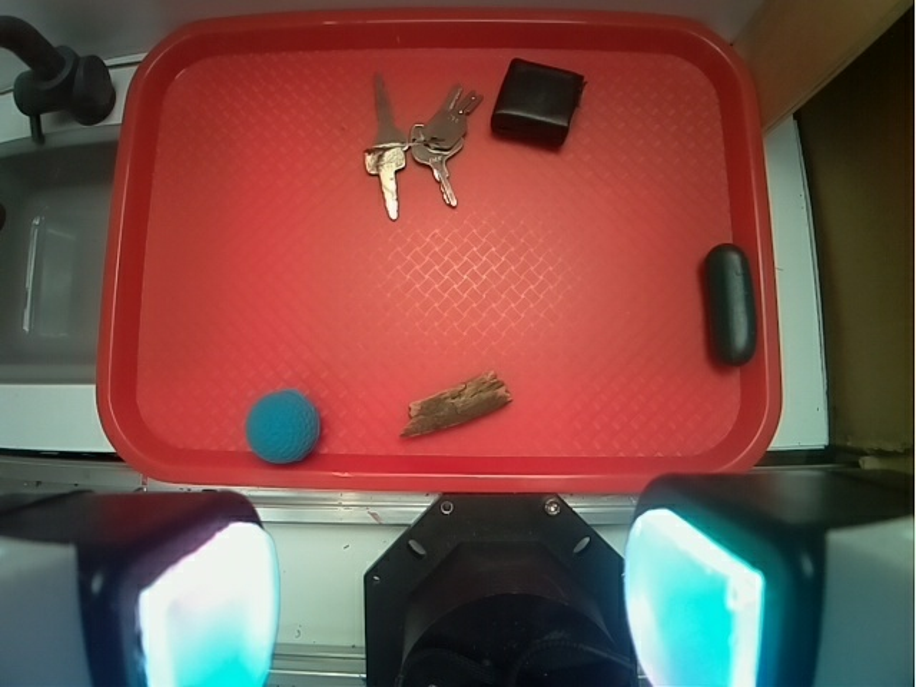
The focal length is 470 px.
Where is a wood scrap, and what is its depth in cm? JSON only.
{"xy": [460, 404], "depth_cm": 29.5}
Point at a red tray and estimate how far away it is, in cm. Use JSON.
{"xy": [573, 285], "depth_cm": 30.9}
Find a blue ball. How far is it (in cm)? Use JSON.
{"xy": [285, 425], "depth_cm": 27.9}
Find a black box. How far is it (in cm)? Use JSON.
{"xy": [538, 102], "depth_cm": 30.3}
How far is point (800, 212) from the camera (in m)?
0.319
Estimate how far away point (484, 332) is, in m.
0.306
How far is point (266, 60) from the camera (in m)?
0.328
